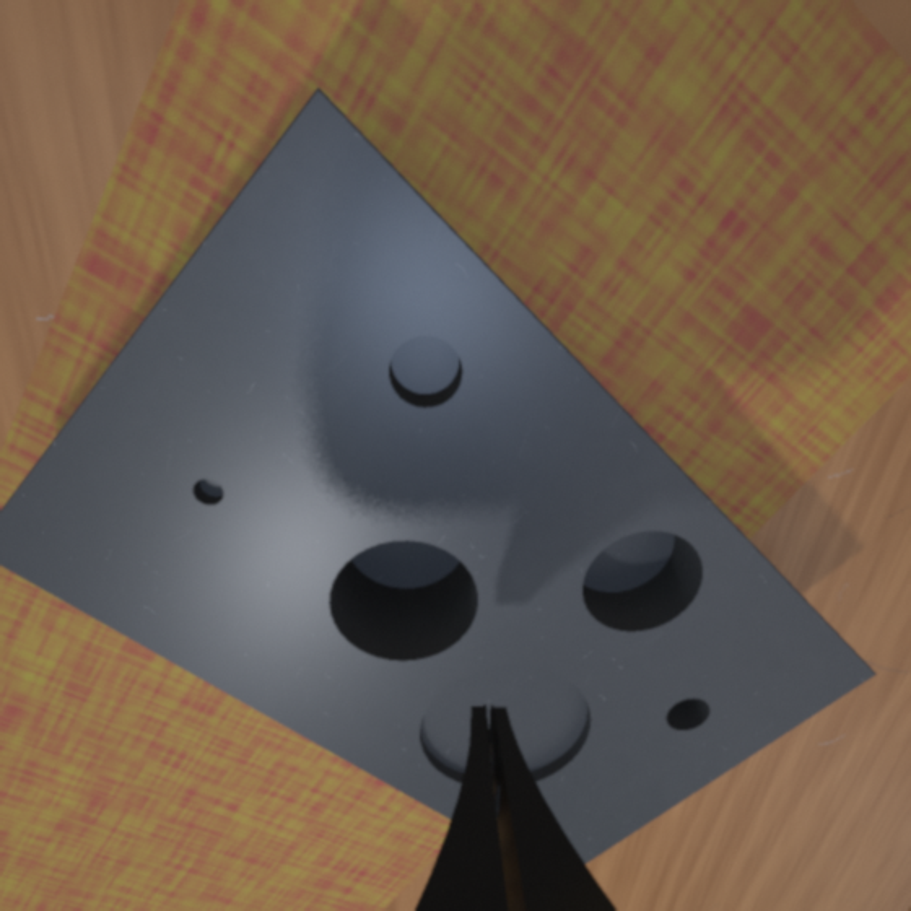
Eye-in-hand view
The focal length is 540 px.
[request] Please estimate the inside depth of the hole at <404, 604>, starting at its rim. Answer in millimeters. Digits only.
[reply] 32
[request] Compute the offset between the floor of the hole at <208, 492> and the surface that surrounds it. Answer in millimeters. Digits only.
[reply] 4
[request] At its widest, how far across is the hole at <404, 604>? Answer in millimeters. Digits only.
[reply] 39
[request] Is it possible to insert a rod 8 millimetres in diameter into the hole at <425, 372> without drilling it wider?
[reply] Yes.
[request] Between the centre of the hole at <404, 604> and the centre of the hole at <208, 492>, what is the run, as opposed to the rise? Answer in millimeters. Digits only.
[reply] 56
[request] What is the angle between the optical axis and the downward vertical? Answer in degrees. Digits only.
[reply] 24
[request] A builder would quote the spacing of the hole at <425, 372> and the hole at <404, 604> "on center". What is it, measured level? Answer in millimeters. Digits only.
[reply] 62
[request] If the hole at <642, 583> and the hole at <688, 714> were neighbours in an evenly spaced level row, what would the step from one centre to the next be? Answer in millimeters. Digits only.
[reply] 54
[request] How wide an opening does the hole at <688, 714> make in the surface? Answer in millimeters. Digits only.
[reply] 13
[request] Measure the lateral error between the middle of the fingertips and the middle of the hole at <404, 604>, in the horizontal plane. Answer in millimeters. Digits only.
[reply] 23
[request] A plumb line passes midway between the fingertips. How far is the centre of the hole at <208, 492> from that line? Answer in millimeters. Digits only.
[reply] 79
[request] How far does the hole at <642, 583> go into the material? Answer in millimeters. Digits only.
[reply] 17
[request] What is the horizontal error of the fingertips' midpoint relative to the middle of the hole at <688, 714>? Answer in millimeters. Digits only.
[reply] 73
